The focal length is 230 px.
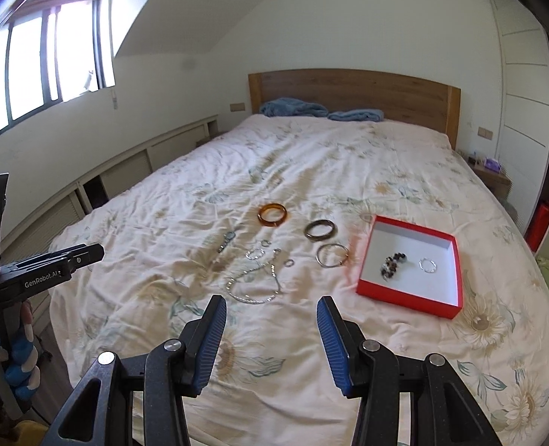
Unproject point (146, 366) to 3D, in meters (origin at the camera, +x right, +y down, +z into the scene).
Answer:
(-0.042, 0.046, 0.056)

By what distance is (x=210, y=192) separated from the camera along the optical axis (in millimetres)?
755

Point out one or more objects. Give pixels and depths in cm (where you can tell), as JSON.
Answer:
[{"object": "bed", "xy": [340, 165], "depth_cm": 86.4}, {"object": "silver chain", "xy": [252, 286]}, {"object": "red box", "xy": [406, 300], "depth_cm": 32.5}]

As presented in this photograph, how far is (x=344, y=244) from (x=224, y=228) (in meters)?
0.284

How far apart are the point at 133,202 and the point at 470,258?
1097 millimetres

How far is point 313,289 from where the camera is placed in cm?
40.3

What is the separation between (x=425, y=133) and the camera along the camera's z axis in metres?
1.234

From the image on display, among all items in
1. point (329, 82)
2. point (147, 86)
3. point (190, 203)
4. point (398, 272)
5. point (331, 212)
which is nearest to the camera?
point (398, 272)

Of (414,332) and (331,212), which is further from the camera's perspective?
(331,212)

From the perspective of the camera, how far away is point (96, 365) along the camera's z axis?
0.161ft

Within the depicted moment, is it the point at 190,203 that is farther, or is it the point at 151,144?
the point at 151,144

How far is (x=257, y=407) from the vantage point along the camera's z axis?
0.223 metres

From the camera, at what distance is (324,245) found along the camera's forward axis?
0.495m

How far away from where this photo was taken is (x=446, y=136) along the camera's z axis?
122.1 centimetres

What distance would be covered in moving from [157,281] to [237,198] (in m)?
0.364

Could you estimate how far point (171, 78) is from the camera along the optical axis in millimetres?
1558

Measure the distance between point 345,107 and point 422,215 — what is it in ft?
4.894

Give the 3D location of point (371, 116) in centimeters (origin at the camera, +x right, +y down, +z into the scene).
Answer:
(65.1, -73.4, 135.9)
